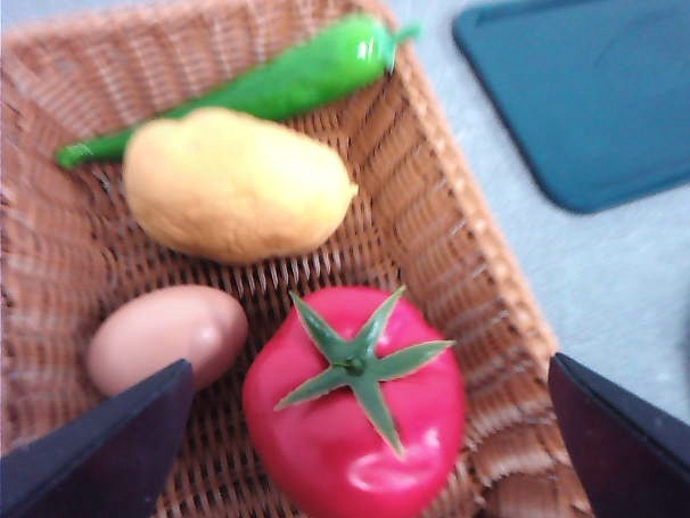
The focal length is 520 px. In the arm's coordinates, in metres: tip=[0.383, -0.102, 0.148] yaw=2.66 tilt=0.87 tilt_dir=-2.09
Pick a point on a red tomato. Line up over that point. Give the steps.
Red tomato: pixel (354, 418)
Spot straight below the gripper: (370, 408)
Offset right in the image ≈ -0.004 m
Offset up in the image ≈ -0.002 m
Image right, in the arm's axes = (cos(yaw), sin(yaw)) = (cos(2.66), sin(2.66)) = (-0.886, 0.463)
Image up, in the arm's axes = (-sin(yaw), cos(yaw)) = (-0.463, -0.886)
Move = offset right × image right + offset up × image up = -0.004 × (-0.886, 0.463) + (-0.002) × (-0.463, -0.886) = (0.004, 0.000) m
Goal = tip + move = (0.383, -0.102) + (0.004, 0.000) = (0.387, -0.102) m
Length of the move = √(0.004² + 0.000²) = 0.004 m
Lined up already (within 0.02 m)? 0.004 < 0.02, so yes
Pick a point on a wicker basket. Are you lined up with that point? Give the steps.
Wicker basket: pixel (457, 235)
Spot straight below the gripper: (370, 408)
Offset right in the image ≈ 0.038 m
Offset up in the image ≈ 0.078 m
Image right, in the arm's axes = (cos(yaw), sin(yaw)) = (cos(2.66), sin(2.66)) = (-0.886, 0.463)
Image up, in the arm's axes = (-sin(yaw), cos(yaw)) = (-0.463, -0.886)
Move = offset right × image right + offset up × image up = 0.038 × (-0.886, 0.463) + 0.078 × (-0.463, -0.886) = (-0.070, -0.052) m
Goal = tip + move = (0.383, -0.102) + (-0.070, -0.052) = (0.313, -0.154) m
Length of the move = √((-0.070)² + (-0.052)²) = 0.087 m
Lined up (within 0.02 m)? 0.087 ≥ 0.02, so no
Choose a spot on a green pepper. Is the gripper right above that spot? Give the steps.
Green pepper: pixel (273, 85)
Spot straight below the gripper: (370, 408)
Offset right in the image ≈ -0.044 m
Offset up in the image ≈ 0.153 m
Image right, in the arm's axes = (cos(yaw), sin(yaw)) = (cos(2.66), sin(2.66)) = (-0.886, 0.463)
Image up, in the arm's axes = (-sin(yaw), cos(yaw)) = (-0.463, -0.886)
Move = offset right × image right + offset up × image up = -0.044 × (-0.886, 0.463) + 0.153 × (-0.463, -0.886) = (-0.032, -0.156) m
Goal = tip + move = (0.383, -0.102) + (-0.032, -0.156) = (0.351, -0.258) m
Length of the move = √((-0.032)² + (-0.156)²) = 0.159 m
Lined up (within 0.02 m)? 0.159 ≥ 0.02, so no
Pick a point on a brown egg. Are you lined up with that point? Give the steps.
Brown egg: pixel (164, 337)
Spot straight below the gripper: (370, 408)
Offset right in the image ≈ -0.075 m
Offset up in the image ≈ 0.032 m
Image right, in the arm's axes = (cos(yaw), sin(yaw)) = (cos(2.66), sin(2.66)) = (-0.886, 0.463)
Image up, in the arm's axes = (-sin(yaw), cos(yaw)) = (-0.463, -0.886)
Move = offset right × image right + offset up × image up = -0.075 × (-0.886, 0.463) + 0.032 × (-0.463, -0.886) = (0.052, -0.063) m
Goal = tip + move = (0.383, -0.102) + (0.052, -0.063) = (0.435, -0.165) m
Length of the move = √(0.052² + (-0.063)²) = 0.082 m
Lined up (within 0.02 m)? 0.082 ≥ 0.02, so no
